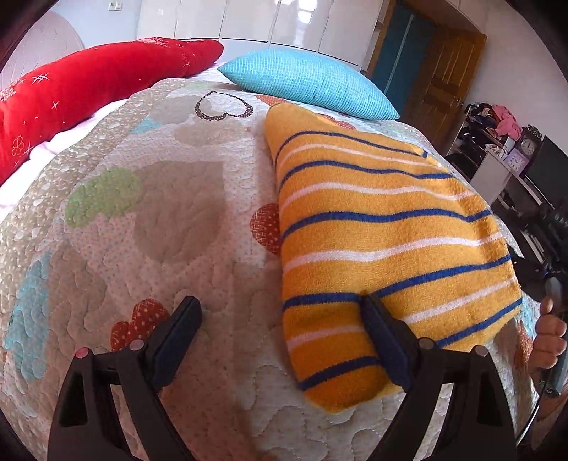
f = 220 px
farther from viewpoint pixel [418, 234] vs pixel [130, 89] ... Pixel [130, 89].
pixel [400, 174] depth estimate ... 14.1 centimeters.
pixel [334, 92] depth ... 40.2 centimeters.
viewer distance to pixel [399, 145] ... 17.9 centimeters.
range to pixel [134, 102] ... 29.2 centimeters.
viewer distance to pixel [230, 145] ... 23.8 centimeters.
